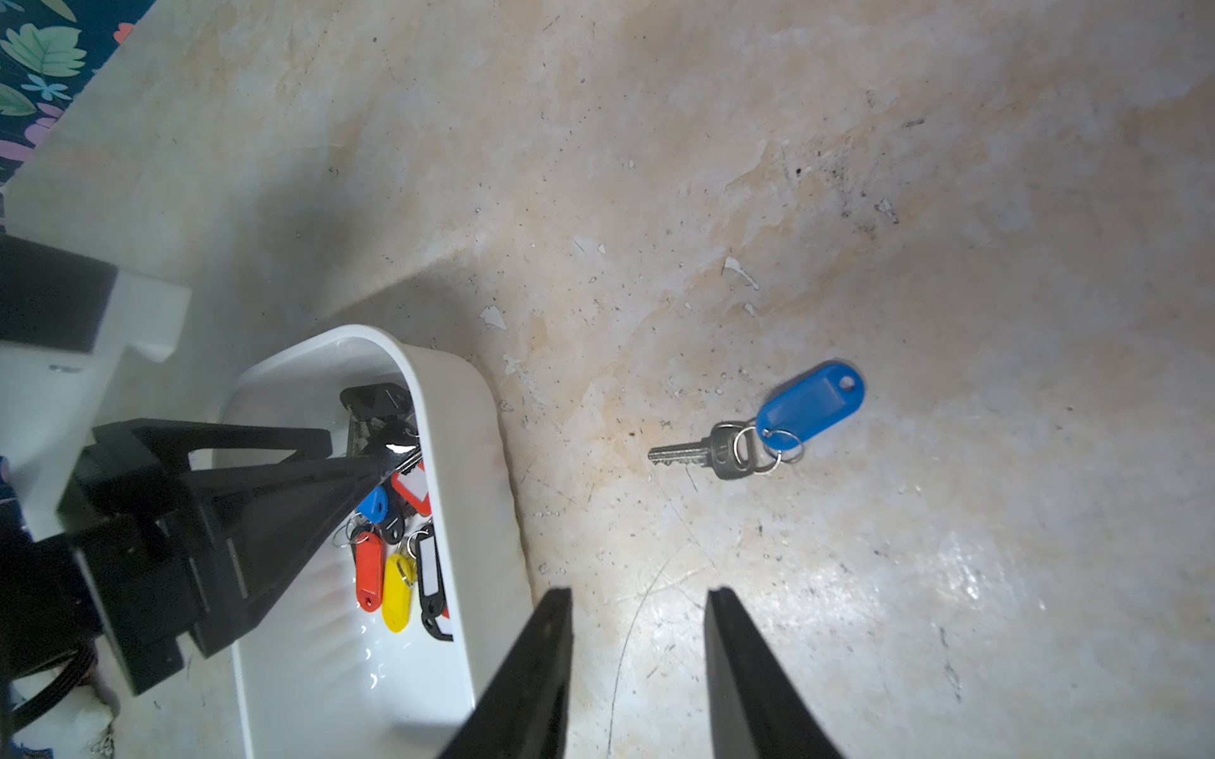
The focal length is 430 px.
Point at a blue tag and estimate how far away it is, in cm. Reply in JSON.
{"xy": [824, 399], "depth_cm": 18.4}
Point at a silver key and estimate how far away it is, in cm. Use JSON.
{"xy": [710, 451], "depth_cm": 20.3}
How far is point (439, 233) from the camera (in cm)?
26.7
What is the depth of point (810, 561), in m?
0.189
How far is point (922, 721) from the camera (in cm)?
17.3
